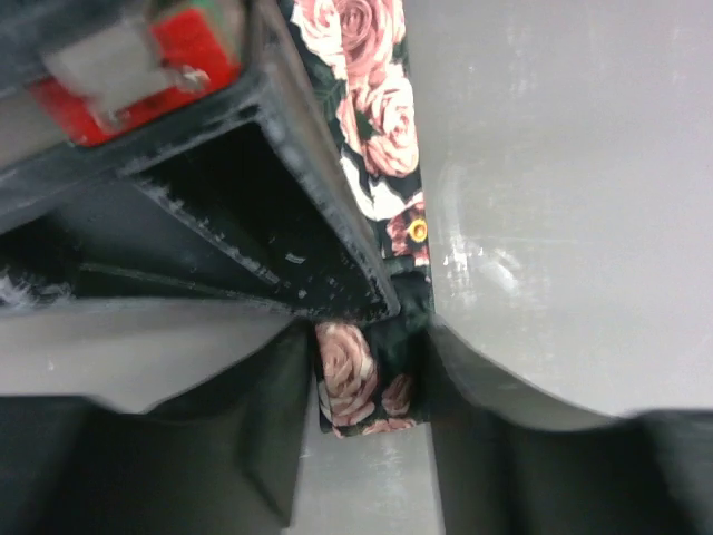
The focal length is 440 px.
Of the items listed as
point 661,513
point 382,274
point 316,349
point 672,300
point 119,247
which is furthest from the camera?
point 672,300

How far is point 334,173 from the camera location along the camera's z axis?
0.078 meters

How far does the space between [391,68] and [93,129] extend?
101 millimetres

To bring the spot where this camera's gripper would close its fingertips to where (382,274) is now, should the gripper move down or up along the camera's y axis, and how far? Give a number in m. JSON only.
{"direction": "up", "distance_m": 0.018}

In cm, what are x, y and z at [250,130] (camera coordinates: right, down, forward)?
(-1.8, -2.2, 6.8)

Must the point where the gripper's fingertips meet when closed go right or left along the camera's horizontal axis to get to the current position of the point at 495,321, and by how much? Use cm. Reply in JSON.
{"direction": "right", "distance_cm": 4.6}

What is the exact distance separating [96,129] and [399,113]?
0.099 metres

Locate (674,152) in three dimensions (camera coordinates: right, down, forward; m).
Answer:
(0.105, -0.039, 0.145)

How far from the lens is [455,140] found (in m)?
0.143

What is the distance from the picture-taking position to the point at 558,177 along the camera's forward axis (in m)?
0.146

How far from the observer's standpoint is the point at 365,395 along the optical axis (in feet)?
0.426

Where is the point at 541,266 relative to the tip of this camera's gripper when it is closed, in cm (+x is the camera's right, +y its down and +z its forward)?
(6.1, -2.0, 0.1)

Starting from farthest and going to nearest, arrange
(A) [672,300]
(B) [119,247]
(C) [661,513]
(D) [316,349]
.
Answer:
(A) [672,300] → (D) [316,349] → (B) [119,247] → (C) [661,513]

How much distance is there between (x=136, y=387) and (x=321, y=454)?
7.0 cm

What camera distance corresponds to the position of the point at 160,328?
15.0cm

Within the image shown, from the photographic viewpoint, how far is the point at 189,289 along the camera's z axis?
0.093 meters

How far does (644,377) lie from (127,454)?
0.557ft

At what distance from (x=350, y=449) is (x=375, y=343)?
0.178 feet

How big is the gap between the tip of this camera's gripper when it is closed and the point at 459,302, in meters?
0.034

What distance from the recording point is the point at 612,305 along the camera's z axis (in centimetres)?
15.2

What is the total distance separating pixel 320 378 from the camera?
13.2 cm

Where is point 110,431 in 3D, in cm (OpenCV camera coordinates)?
(-2.4, 1.6, 4.2)

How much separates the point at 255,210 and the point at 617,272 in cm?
13.0

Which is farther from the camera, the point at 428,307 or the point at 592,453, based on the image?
the point at 428,307

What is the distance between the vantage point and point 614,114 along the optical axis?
0.468 feet

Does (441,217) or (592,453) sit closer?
(592,453)
